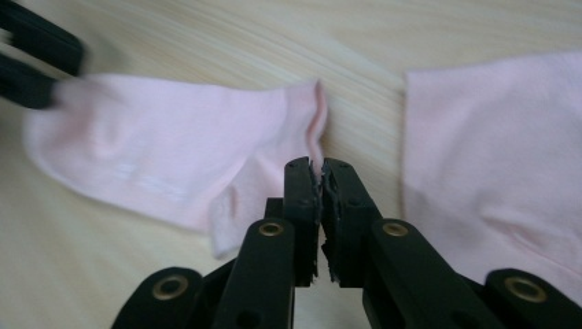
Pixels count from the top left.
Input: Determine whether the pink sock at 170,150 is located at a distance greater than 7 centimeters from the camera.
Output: Yes
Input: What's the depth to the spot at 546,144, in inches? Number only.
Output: 4.8
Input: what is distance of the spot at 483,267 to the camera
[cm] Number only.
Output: 11.6
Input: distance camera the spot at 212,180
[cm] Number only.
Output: 15.4
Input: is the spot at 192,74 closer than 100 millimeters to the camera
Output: No
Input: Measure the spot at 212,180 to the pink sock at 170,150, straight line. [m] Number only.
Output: 0.035
